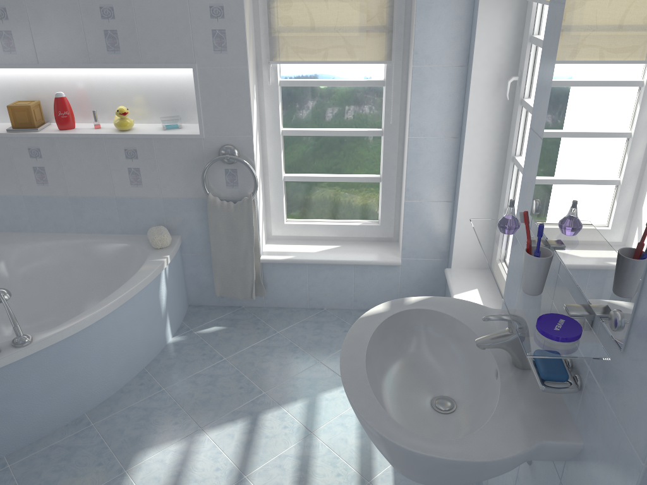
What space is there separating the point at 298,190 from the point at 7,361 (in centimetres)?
162

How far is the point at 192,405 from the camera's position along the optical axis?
2500mm

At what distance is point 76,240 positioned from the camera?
3008 millimetres

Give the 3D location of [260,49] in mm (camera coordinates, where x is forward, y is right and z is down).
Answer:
(2780, -312, -958)

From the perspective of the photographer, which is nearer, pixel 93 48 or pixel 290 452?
pixel 290 452

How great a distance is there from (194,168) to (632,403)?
233 cm

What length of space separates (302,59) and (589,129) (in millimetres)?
1836

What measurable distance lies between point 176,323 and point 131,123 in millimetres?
1067

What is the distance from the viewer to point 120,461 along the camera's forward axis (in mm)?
2218

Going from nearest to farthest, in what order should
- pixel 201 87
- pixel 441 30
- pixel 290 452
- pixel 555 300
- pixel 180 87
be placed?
pixel 555 300 < pixel 290 452 < pixel 441 30 < pixel 201 87 < pixel 180 87

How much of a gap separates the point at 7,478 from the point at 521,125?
2517 mm

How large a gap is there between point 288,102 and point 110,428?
68.8 inches

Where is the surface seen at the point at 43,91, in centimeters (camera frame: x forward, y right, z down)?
(293, -146, -79)

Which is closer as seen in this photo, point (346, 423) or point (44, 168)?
point (346, 423)

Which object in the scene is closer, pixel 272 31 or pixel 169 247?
pixel 272 31

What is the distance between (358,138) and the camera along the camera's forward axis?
9.66 feet

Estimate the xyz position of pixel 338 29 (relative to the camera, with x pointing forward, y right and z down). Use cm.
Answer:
(268, 7, -102)

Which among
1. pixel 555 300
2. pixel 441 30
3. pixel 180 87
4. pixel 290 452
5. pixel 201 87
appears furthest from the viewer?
pixel 180 87

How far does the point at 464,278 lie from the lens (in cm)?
282

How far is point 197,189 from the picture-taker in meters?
2.91

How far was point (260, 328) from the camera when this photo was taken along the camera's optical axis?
3026mm

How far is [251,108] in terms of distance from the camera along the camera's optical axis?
2705 mm

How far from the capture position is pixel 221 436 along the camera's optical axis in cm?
233
